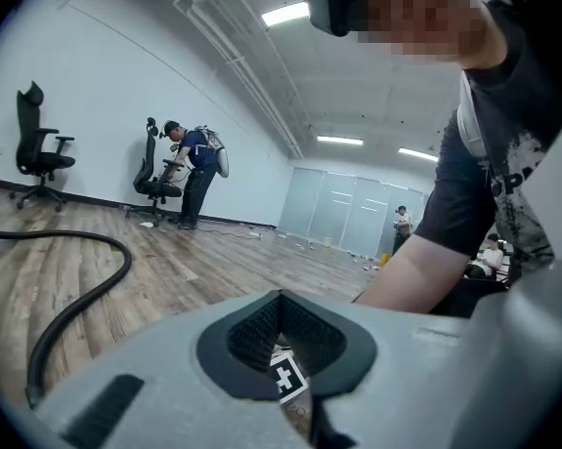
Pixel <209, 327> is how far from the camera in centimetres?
roughly 6 cm

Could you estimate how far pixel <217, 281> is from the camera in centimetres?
roughly 82 cm

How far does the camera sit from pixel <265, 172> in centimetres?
roughly 400 cm

